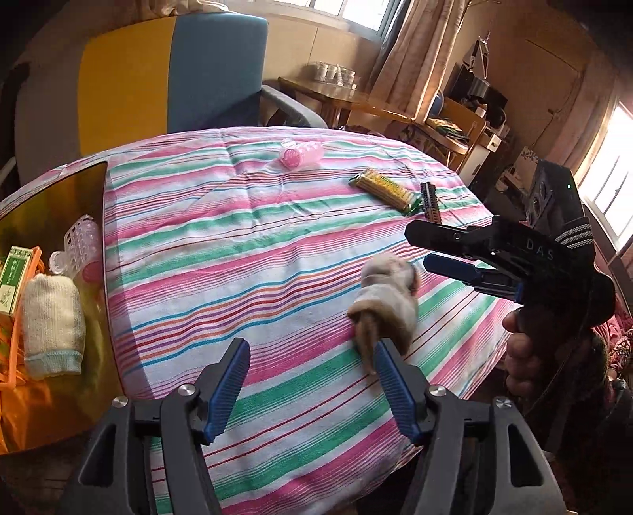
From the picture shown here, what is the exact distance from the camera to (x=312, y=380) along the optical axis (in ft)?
0.517

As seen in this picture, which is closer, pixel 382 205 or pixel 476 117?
pixel 382 205

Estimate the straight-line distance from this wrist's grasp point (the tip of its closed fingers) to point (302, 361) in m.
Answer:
0.043

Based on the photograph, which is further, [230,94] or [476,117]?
[476,117]

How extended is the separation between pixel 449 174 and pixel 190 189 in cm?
59.9

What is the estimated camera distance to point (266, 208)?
10.40 inches

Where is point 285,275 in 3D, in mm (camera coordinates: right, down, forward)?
(-23, -1, 210)

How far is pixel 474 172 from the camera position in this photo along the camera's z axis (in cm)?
167.7

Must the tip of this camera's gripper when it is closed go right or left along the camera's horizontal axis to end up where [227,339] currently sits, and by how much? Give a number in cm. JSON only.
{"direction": "left", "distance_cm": 5.9}

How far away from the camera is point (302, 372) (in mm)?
160

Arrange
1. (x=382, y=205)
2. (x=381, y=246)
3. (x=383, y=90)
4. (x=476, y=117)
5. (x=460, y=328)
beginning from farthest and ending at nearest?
(x=476, y=117)
(x=383, y=90)
(x=382, y=205)
(x=381, y=246)
(x=460, y=328)

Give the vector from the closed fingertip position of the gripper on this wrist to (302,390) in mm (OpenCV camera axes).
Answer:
(-6, 41, 21)

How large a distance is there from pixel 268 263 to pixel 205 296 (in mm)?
62

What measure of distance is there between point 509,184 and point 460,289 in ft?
7.747

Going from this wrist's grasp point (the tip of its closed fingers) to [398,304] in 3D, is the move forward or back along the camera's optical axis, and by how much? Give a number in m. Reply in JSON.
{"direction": "forward", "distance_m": 0.033}

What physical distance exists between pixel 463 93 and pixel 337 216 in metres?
2.302

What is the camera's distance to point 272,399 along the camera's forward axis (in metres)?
0.143

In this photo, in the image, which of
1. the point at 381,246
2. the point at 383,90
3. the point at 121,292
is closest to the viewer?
the point at 121,292

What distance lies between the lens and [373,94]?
3.820 ft

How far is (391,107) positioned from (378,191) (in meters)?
1.034

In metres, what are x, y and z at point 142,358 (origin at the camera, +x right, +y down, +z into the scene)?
(-0.120, 0.057, 0.135)

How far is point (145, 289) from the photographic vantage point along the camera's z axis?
16.7 centimetres

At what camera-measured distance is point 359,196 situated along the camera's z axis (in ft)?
1.085

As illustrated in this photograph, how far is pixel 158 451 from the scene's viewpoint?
0.100 metres

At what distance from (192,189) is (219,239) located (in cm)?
9.7

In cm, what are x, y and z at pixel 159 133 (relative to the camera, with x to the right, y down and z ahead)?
(-56.2, -53.0, 65.5)
